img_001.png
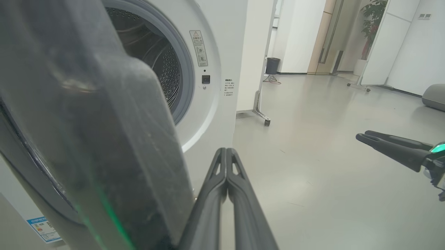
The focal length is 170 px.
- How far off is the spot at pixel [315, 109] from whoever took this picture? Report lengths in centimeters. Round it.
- Roughly 169 cm.
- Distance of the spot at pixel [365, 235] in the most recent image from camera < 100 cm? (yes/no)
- Yes.
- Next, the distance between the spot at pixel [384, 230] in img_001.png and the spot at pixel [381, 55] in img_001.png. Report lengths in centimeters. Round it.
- Roughly 333 cm.
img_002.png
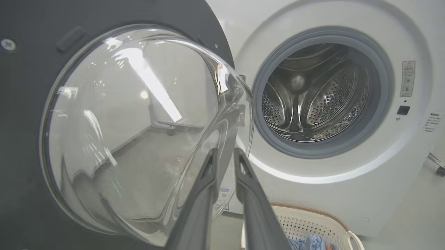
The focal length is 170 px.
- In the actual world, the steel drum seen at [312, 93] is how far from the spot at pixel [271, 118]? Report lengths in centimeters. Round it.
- Somewhere around 12 cm.
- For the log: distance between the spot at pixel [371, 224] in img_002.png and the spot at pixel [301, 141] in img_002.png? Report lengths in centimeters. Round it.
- 36 cm
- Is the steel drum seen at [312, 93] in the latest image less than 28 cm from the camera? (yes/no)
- No.
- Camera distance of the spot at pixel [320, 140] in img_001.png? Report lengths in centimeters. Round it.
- 116 cm or so.
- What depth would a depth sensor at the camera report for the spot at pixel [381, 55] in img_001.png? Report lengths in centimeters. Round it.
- Approximately 271 cm.
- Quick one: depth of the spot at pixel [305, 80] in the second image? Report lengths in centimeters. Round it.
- The depth is 43 cm.
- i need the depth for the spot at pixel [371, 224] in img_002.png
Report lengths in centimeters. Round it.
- Estimated at 51 cm.
